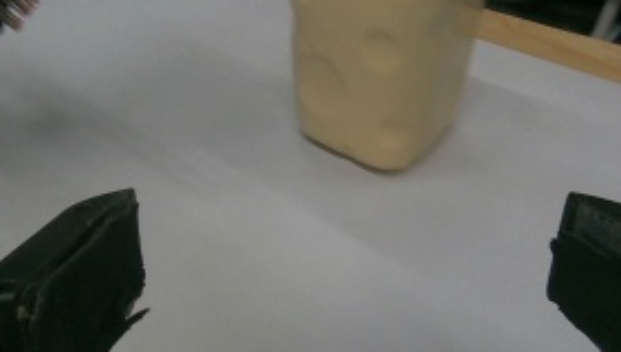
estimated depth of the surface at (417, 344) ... 20.7cm
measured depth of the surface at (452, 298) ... 22.3cm
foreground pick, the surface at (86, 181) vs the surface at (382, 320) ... the surface at (382, 320)
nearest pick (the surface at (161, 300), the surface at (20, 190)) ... the surface at (161, 300)
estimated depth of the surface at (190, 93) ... 34.7cm
